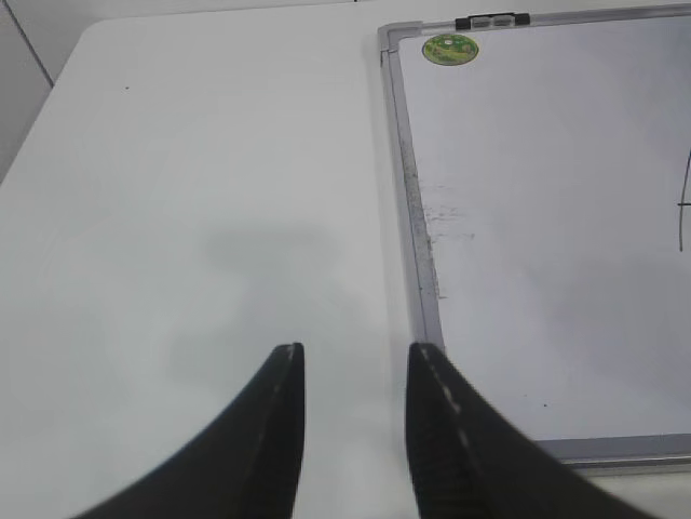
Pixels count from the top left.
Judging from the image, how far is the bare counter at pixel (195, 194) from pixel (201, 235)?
48 mm
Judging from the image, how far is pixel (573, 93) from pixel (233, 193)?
324 mm
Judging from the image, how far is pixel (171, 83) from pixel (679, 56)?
507 mm
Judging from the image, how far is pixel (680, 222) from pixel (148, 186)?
422 mm
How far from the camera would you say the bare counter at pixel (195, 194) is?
450 mm
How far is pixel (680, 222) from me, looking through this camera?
394 mm
